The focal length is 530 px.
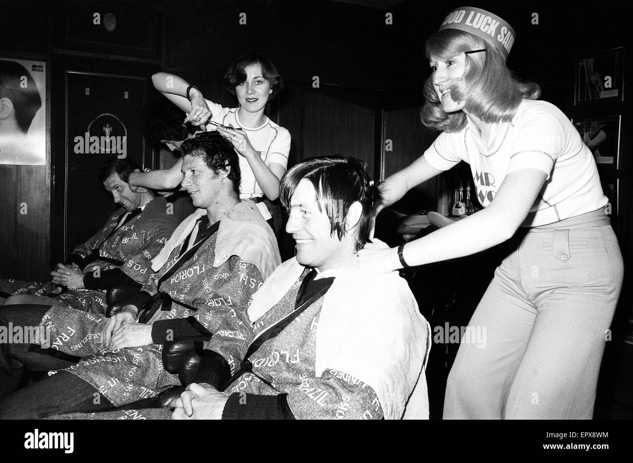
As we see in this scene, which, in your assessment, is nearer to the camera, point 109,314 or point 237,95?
point 109,314

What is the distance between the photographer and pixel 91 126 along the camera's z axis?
4.54m

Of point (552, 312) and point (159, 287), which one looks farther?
point (159, 287)

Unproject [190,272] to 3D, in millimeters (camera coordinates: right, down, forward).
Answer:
(-510, 166, 2168)

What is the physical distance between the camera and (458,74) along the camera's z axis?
1476 mm

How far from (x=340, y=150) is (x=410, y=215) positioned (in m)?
1.38

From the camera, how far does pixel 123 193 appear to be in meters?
3.14

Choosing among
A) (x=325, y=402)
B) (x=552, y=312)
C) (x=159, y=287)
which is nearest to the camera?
(x=325, y=402)

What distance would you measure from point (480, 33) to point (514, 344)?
899 millimetres

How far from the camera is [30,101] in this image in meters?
4.36

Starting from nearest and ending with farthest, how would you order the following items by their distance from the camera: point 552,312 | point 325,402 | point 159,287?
point 325,402, point 552,312, point 159,287

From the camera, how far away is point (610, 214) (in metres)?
3.55

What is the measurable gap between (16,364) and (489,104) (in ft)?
6.91

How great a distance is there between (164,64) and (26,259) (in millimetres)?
2027

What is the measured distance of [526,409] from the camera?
1418 mm

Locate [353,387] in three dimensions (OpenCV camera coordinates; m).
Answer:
(0.08, 0.35, 1.18)

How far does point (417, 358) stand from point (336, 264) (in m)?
0.34

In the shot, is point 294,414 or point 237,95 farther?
point 237,95

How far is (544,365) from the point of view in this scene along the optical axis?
1396 mm

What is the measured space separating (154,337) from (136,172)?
1.38m

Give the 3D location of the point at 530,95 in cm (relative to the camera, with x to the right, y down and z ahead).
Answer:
(61, -39, 153)

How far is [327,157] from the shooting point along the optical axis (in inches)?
61.2

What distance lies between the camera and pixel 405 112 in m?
5.70
